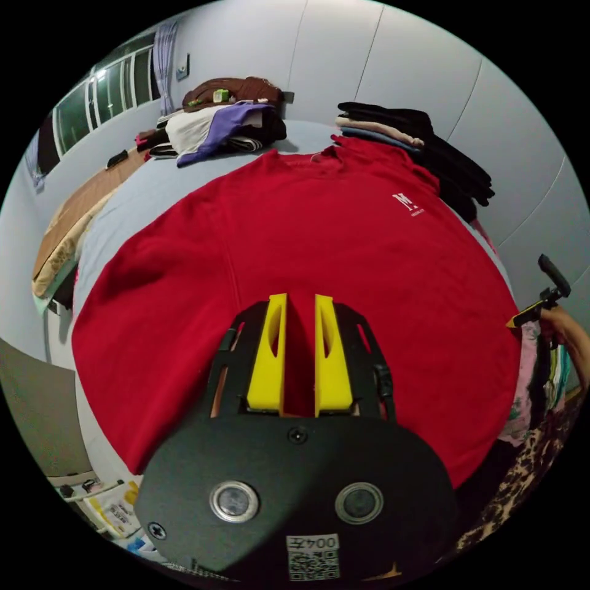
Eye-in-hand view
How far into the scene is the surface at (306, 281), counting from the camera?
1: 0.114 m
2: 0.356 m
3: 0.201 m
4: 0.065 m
3: 0.201 m
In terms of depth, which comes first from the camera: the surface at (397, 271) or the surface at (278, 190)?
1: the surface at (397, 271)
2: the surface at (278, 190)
1: the surface at (397, 271)
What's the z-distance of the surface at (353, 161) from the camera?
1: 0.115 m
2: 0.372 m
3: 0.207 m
2: 0.372 m
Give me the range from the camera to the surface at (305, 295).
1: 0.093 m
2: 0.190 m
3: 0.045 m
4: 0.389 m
2: 0.190 m
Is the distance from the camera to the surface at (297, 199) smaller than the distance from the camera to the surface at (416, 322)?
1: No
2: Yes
1: No
